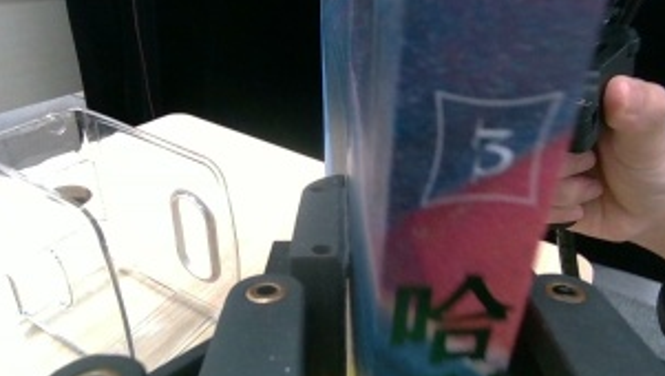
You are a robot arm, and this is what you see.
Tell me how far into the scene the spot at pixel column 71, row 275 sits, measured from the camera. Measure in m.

0.409 meters

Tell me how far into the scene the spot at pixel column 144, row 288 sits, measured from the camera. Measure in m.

0.406 meters

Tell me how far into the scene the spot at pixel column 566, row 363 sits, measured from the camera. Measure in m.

0.056 meters

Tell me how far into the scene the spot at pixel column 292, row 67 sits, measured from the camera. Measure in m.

1.285 meters

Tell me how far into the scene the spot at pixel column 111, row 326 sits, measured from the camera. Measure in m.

0.369 meters

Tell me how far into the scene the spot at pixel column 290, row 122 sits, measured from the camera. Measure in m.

1.363 meters

